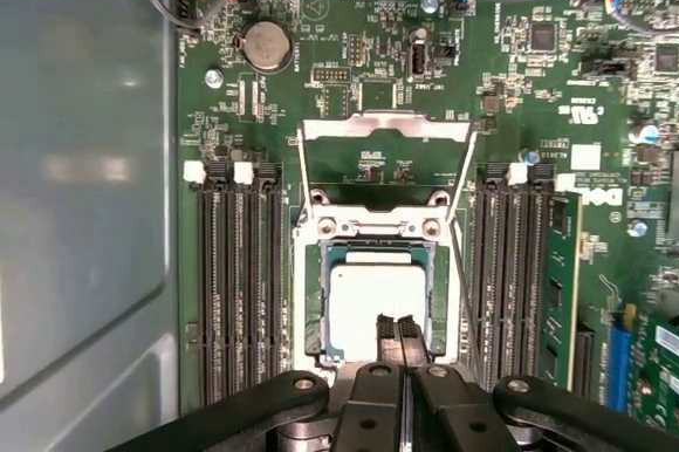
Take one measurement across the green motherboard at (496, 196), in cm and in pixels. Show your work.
Real size ≈ 22.8 cm
Edges: (181, 195), (671, 198)
Size in pixels = √((671 - 181)² + (198 - 195)²) = 490 px
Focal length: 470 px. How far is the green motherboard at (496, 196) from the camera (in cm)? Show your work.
Depth = focal length × real size / size in pixels = 470 × 22.8 / 490 = 21.9 cm
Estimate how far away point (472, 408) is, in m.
0.095
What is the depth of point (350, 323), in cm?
20.9
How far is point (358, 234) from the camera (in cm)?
20.9
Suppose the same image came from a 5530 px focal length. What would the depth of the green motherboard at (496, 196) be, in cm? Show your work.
Depth = focal length × real size / size in pixels = 5530 × 22.8 / 490 = 257.3 cm
